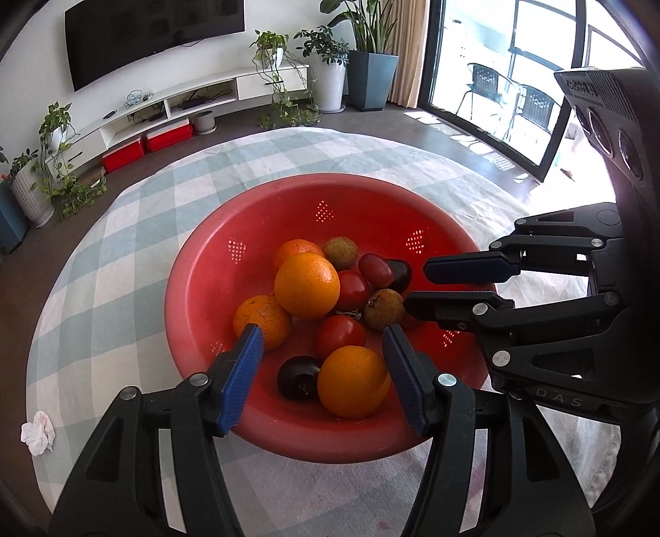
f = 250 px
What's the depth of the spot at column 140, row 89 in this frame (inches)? 46.0 in
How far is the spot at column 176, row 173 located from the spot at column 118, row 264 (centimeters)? 17.3 cm
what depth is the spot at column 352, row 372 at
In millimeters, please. 104 mm
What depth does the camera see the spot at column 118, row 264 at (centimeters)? 20.4 cm
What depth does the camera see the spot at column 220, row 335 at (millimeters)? 139 mm
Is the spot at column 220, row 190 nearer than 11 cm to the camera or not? no
